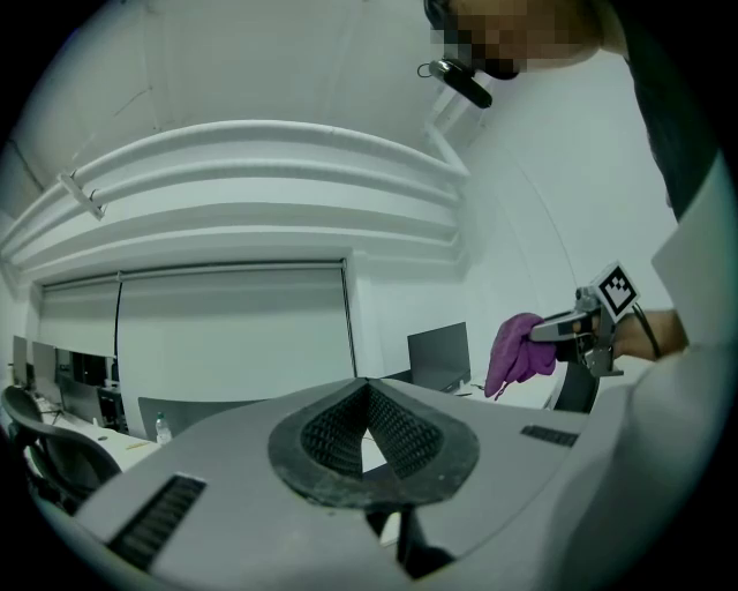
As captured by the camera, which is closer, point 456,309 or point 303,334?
point 303,334

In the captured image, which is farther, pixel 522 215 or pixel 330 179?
pixel 522 215

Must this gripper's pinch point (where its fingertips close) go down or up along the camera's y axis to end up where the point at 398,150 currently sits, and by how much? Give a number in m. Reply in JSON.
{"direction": "up", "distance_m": 0.728}

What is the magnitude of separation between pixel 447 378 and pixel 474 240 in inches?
46.07

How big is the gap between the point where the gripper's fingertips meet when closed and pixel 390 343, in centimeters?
96.1

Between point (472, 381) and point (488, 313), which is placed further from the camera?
point (488, 313)

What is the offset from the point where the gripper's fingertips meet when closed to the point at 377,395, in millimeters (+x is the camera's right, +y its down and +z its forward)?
(-2, 5, -18)

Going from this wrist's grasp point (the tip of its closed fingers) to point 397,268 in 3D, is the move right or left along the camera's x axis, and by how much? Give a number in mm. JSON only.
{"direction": "right", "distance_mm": 201}

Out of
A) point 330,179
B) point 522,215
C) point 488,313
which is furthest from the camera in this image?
point 488,313

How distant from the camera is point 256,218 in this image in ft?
3.025

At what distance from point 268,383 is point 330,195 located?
1.229 meters

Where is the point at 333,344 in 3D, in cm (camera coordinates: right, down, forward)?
(-22.0, 33.0, 109.6)

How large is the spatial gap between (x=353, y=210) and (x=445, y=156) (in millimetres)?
783

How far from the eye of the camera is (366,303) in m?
1.023

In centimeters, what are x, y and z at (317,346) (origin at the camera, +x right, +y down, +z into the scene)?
(-31.8, 33.7, 105.6)

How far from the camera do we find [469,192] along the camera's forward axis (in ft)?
4.447

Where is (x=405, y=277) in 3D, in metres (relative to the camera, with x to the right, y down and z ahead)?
(0.267, -0.116, 1.210)

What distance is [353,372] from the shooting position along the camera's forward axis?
3.583ft

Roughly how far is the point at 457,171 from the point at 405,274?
74.2 cm

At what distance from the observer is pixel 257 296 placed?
39.31 inches

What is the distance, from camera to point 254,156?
3.180ft

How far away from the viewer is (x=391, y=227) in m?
1.286

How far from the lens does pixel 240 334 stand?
904 mm

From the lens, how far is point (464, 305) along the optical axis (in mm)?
1379

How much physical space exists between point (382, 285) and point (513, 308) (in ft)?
3.391

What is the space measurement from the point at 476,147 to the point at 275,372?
247.4 cm

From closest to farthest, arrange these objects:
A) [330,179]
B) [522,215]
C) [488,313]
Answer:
[330,179], [522,215], [488,313]
